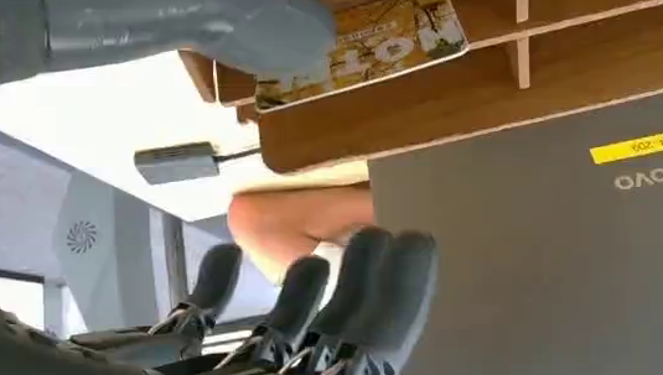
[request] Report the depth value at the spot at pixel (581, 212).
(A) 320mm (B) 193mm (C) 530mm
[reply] A
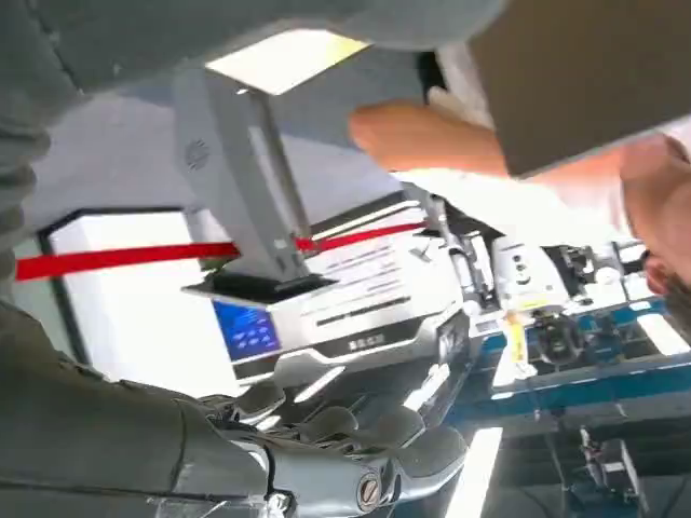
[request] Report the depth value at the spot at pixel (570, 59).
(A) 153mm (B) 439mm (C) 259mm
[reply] C
